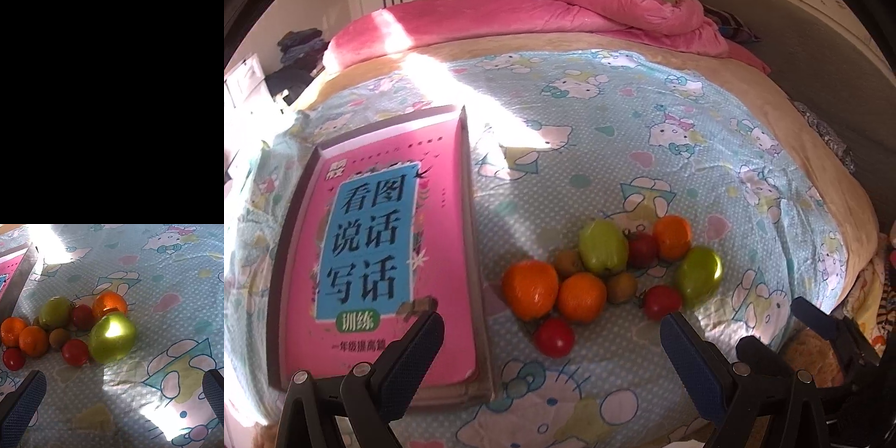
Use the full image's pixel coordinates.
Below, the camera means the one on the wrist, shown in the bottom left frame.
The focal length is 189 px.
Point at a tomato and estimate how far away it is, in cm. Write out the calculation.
Pixel: (75, 352)
Edge pixels: (65, 342), (86, 363)
Apparent size = sqrt((86 - 65)**2 + (363 - 342)**2) = 30 px
Actual size ~ 3.0 cm
Distance from the camera = focal length * actual size / apparent size = 189 * 3.0 / 30 = 18.9 cm
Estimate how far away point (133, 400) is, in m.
0.157
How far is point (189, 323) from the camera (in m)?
0.193
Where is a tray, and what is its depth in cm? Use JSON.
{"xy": [17, 285], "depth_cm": 29.1}
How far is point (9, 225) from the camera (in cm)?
65.5
